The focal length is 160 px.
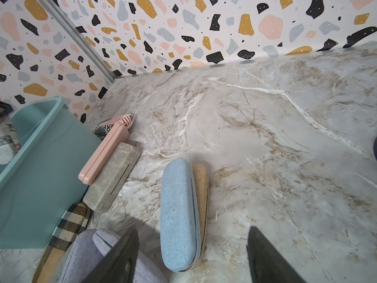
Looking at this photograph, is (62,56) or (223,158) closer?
(223,158)

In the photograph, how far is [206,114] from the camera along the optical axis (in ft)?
1.386

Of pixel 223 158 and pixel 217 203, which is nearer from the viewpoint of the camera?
pixel 217 203

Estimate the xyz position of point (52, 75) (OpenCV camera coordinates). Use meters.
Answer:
(-0.504, -0.228, 0.623)

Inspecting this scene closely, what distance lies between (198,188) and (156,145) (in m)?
0.190

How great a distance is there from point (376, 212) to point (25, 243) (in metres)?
0.597

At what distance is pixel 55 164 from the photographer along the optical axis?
378 millimetres

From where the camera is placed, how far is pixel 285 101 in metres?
0.347

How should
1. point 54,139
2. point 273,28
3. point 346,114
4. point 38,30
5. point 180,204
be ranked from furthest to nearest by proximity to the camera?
point 38,30 > point 273,28 > point 54,139 > point 346,114 > point 180,204

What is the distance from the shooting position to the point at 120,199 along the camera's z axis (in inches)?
15.41

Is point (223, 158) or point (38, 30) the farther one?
point (38, 30)

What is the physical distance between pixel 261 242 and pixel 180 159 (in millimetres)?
230

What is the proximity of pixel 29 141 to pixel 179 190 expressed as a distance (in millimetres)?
314

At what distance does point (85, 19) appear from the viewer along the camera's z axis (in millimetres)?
599

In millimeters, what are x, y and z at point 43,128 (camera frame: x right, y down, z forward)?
(-299, -26, 347)

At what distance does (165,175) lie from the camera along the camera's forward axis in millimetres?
300

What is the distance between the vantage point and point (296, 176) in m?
0.267

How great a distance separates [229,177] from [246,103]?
6.95 inches

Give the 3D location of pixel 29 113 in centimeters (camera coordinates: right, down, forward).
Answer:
(-45.2, -7.4, 47.9)

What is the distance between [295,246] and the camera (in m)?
0.224

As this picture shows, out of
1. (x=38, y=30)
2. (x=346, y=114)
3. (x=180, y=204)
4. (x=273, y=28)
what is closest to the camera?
(x=180, y=204)

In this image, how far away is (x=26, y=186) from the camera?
13.04 inches

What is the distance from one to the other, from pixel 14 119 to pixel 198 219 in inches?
22.41
